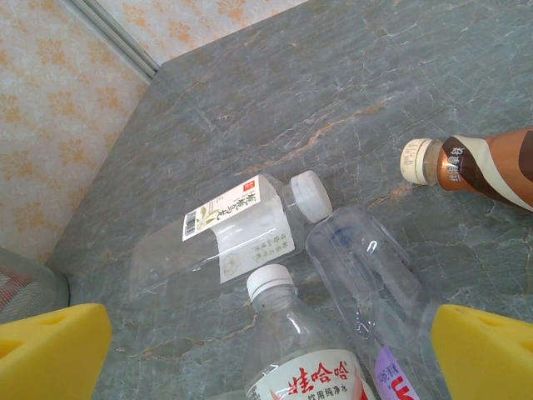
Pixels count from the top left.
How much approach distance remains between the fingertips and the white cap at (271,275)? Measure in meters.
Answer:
Roughly 0.107 m
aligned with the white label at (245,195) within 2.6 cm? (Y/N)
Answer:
N
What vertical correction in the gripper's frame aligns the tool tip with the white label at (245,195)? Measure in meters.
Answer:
0.044 m down
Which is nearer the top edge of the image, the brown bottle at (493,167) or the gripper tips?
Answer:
The brown bottle at (493,167)
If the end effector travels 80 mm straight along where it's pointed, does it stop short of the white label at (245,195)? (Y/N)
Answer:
Y
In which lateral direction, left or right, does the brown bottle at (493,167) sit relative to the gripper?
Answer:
Right
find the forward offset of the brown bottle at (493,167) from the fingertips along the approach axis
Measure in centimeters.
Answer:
Roughly 10.2 cm
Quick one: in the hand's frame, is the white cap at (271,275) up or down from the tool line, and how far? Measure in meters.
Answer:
0.072 m down
